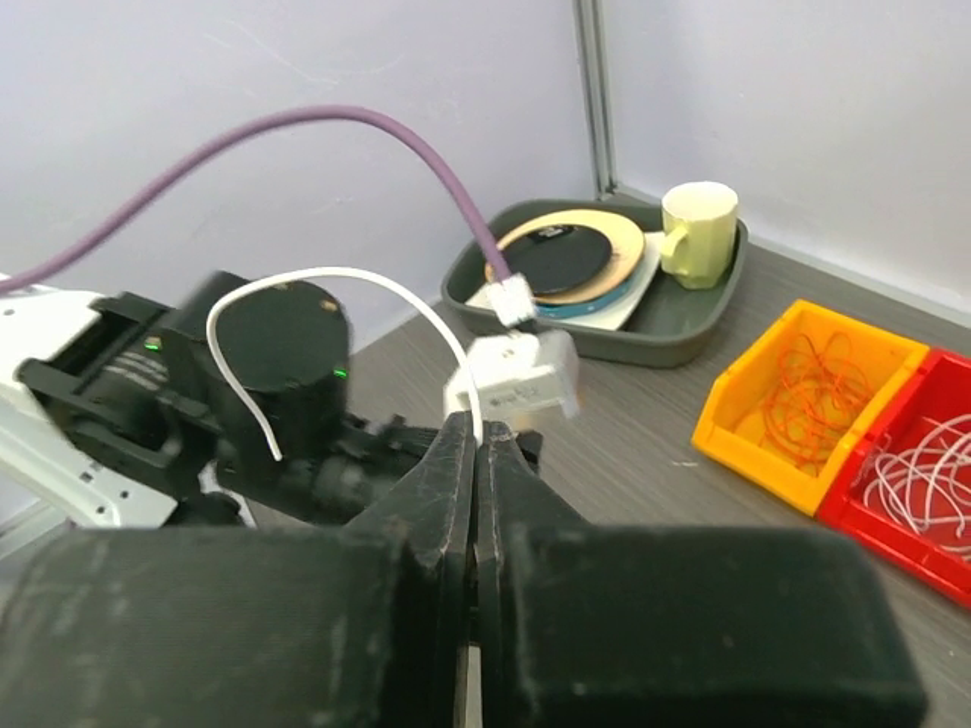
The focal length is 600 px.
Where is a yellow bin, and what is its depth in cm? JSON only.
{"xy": [766, 458], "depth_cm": 50.7}
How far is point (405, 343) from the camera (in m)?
0.804
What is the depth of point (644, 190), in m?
0.960
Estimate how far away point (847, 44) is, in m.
0.596
